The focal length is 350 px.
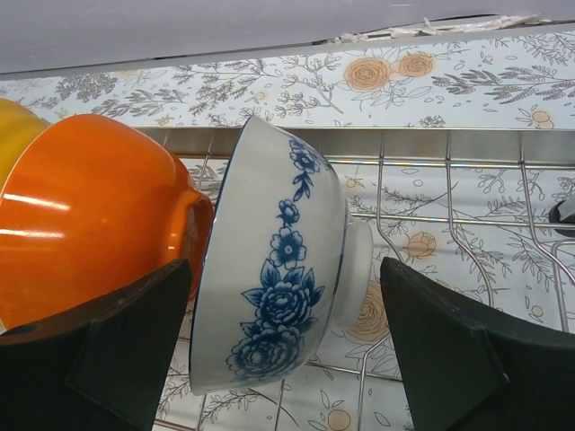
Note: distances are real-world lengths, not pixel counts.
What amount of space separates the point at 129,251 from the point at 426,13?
1.131 feet

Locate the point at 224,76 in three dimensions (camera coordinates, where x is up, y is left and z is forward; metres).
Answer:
(0.139, 0.062, 0.342)

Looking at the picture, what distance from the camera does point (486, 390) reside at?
71 millimetres

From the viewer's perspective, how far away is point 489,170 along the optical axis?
0.244 meters

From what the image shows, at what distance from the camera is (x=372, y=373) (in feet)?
0.679

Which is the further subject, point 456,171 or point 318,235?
point 456,171

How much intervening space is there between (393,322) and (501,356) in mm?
66

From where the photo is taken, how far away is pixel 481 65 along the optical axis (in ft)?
0.927

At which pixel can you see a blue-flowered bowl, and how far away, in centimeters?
(269,296), 10.5 centimeters

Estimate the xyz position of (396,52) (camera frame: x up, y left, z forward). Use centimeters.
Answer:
(14.7, -9.6, 30.8)

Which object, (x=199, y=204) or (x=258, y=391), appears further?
(x=258, y=391)

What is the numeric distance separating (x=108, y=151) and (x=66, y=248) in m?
0.044

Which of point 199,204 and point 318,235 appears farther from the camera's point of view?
point 199,204

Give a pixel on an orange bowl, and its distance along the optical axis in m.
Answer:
(90, 224), 0.129 m

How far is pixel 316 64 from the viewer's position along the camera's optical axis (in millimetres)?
323

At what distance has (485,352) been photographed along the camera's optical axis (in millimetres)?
71

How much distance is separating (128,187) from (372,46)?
0.900ft

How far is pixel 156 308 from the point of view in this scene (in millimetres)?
111

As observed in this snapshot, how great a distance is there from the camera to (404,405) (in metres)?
0.197
